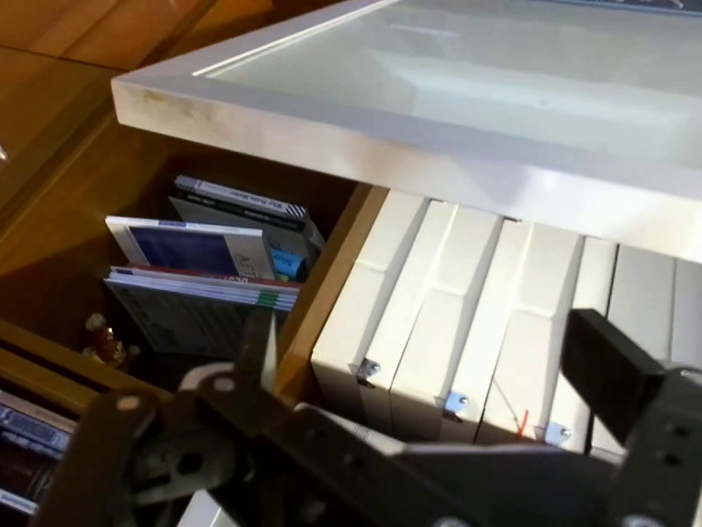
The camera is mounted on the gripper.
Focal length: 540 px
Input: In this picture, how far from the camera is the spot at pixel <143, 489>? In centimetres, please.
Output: 10.5 centimetres
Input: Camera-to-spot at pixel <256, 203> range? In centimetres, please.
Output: 75.1 centimetres
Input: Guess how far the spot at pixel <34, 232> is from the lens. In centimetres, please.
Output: 59.1 centimetres
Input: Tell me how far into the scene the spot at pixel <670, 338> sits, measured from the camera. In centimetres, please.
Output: 48.6 centimetres
